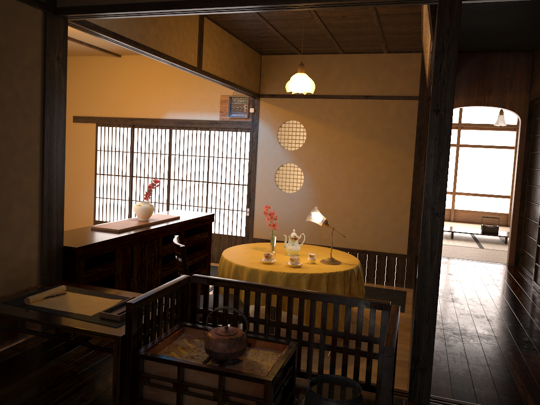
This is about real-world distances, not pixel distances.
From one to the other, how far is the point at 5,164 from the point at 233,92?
4.37 meters

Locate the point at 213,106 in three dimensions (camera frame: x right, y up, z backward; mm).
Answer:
(-821, 1208, -6830)

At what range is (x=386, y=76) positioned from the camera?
6.07 meters

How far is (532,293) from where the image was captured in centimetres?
454

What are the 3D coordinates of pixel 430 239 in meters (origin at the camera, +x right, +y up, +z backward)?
(0.79, -0.25, -2.30)

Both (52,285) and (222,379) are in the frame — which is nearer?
(222,379)

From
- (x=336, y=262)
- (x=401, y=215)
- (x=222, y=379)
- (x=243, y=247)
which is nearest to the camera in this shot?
(x=222, y=379)

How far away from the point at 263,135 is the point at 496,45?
3091 millimetres

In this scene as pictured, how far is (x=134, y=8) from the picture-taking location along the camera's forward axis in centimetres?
273

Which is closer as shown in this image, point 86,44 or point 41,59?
point 41,59

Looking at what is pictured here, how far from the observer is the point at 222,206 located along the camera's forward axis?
8.80 m

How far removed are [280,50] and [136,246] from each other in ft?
11.8

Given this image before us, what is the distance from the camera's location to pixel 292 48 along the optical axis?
237 inches

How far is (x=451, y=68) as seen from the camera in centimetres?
223

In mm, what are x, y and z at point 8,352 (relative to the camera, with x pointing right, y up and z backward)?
(-1504, -936, -2685)

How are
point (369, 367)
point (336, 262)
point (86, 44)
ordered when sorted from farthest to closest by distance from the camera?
point (86, 44) → point (336, 262) → point (369, 367)

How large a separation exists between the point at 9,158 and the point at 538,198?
16.6ft

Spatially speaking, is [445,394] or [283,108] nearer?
[445,394]

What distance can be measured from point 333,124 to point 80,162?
4.17 m

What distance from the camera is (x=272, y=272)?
385cm

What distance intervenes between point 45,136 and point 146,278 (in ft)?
5.12

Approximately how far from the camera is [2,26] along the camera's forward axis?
2.57m

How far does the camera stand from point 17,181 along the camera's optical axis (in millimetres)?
2736
